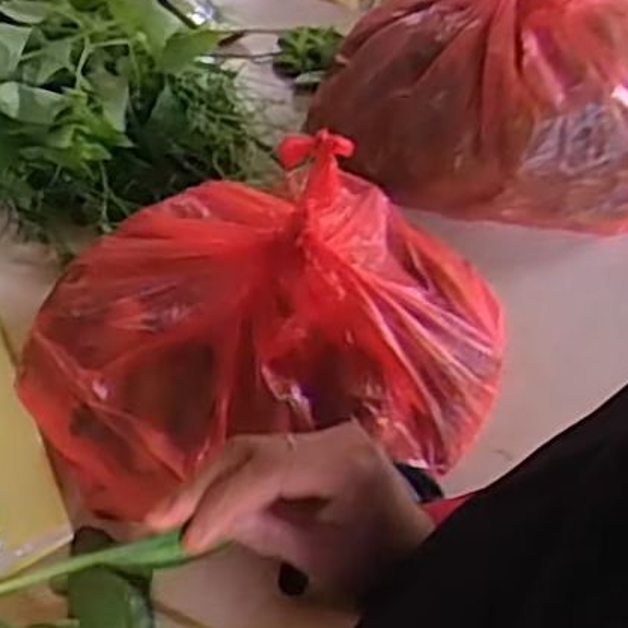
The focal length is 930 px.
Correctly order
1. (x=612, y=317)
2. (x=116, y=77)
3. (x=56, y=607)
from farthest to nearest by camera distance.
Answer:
(x=116, y=77)
(x=612, y=317)
(x=56, y=607)

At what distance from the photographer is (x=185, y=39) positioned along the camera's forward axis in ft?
3.263

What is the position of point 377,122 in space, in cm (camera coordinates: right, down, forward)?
(6.5, -19.9, 97.5)

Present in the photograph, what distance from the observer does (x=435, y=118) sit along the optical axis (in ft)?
3.107

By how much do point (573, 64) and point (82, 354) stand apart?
55.9 cm

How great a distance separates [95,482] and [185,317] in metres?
0.144

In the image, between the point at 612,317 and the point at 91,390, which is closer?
the point at 91,390

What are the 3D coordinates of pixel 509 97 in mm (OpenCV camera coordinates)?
(189, -210, 914)

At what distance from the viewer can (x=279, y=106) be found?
3.746 feet

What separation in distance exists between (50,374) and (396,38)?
529 millimetres

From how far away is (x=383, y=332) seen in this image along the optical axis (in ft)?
2.396

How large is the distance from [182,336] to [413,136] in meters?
0.373

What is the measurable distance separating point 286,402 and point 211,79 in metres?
0.519

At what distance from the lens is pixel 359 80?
0.996m

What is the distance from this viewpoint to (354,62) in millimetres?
1013

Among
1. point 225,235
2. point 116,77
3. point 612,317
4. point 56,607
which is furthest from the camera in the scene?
point 116,77

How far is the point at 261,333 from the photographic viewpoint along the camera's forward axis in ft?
2.382

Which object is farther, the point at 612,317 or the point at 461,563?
the point at 612,317

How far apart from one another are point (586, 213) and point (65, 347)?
546 millimetres

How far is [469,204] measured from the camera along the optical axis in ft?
3.184

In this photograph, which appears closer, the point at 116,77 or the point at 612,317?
the point at 612,317

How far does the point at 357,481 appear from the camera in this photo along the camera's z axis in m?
0.374

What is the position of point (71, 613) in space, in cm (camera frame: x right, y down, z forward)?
(-17.2, 21.3, 65.2)
